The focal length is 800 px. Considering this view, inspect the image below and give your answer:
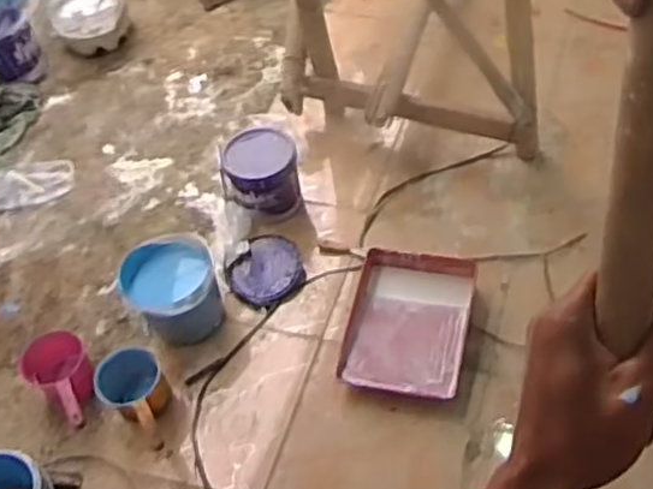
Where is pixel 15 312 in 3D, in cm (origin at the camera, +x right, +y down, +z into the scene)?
(-74.9, 16.7, 204.5)

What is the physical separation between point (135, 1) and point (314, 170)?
0.902m

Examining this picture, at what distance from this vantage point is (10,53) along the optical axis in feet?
8.254

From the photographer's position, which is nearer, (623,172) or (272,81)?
(623,172)

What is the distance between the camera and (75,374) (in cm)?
177.1

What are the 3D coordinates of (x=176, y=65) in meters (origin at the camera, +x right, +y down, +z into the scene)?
(-0.455, -0.550, 2.539)

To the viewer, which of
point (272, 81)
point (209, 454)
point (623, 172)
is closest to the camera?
point (623, 172)

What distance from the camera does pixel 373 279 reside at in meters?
1.947

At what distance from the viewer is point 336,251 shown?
2.079m

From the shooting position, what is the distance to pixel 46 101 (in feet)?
8.211

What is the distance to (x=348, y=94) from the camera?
233.5cm

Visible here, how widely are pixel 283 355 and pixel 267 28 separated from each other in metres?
1.342

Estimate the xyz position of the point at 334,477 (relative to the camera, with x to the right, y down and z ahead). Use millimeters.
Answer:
(19, 488, 1675)

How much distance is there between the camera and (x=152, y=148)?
7.834ft

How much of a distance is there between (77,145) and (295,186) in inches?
27.63

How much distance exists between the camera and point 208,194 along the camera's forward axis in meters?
2.213

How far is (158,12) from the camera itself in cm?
275.1

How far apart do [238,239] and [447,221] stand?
53.5 centimetres

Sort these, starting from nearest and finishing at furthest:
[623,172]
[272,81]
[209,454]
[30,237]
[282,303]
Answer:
[623,172]
[209,454]
[282,303]
[30,237]
[272,81]

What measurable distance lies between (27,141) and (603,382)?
2325mm

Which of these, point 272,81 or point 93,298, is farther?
point 272,81

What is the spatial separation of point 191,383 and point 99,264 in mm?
439

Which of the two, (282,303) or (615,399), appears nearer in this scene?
(615,399)
